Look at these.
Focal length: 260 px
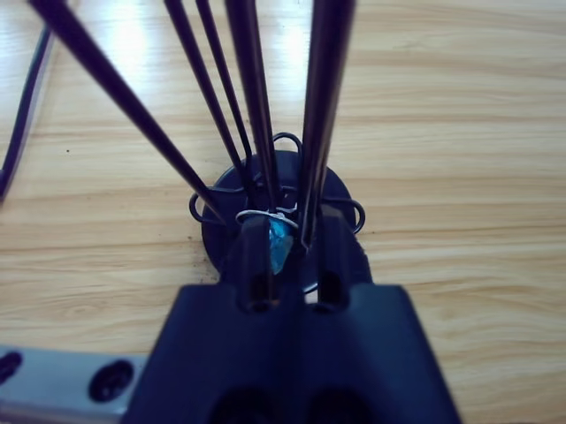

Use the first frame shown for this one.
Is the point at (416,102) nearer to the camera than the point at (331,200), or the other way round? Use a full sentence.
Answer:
Between the point at (331,200) and the point at (416,102), the one that comes first in depth is the point at (331,200).
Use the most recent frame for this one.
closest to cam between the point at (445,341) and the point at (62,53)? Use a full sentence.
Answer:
Between the point at (62,53) and the point at (445,341), the nearer to the camera turns out to be the point at (445,341).
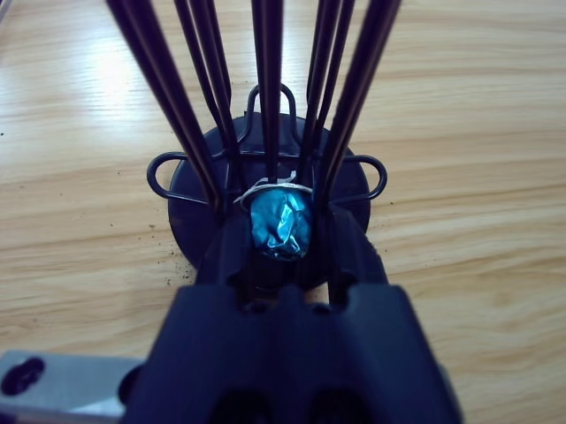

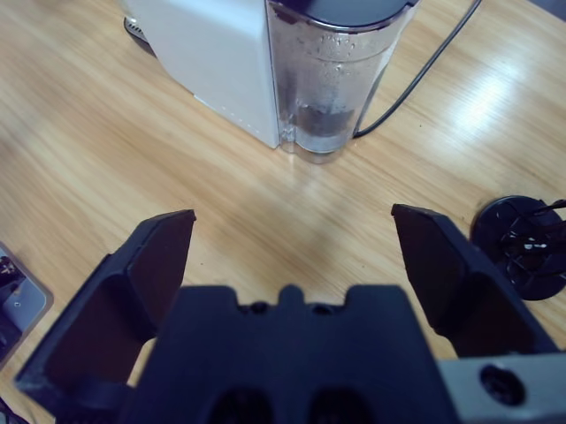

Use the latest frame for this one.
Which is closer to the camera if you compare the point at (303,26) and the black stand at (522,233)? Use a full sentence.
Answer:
Of the two, the point at (303,26) and the black stand at (522,233), the one nearest the camera is the point at (303,26).
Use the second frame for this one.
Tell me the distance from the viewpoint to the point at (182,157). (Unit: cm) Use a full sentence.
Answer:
The camera sees the point at (182,157) at a depth of 13.8 centimetres.
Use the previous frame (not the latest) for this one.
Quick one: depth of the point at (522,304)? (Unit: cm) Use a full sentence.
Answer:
The z-distance from the camera to the point at (522,304) is 14.2 centimetres.
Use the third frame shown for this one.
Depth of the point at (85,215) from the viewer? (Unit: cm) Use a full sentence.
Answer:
Looking through the camera, the point at (85,215) is about 29.0 centimetres away.
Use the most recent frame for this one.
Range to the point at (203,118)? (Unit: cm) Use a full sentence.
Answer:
Along the camera's viewing axis, the point at (203,118) is 31.8 centimetres out.
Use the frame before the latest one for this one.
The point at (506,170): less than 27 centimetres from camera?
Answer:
yes
